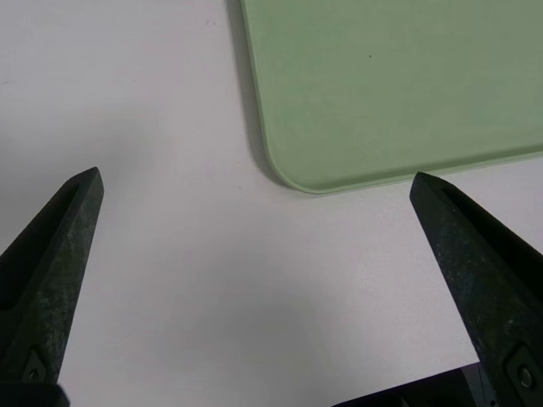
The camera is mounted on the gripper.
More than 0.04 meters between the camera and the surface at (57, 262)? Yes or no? yes
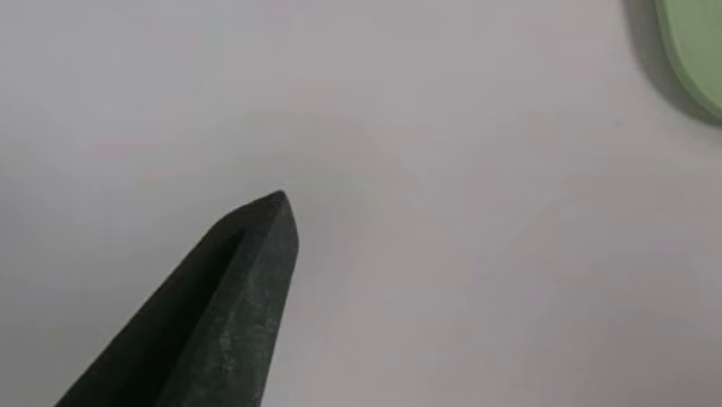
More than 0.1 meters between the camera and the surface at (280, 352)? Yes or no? yes
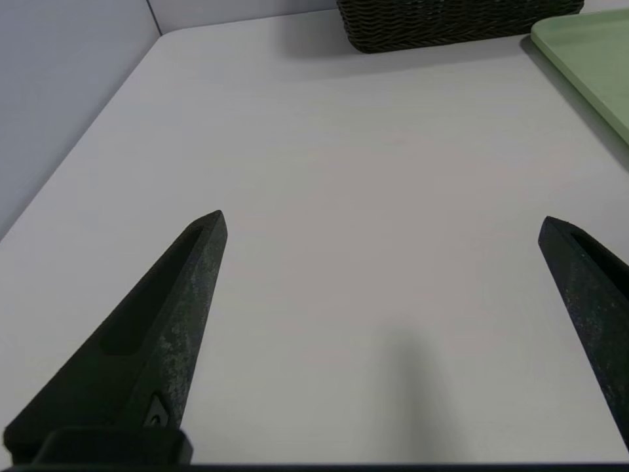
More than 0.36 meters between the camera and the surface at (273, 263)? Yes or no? no
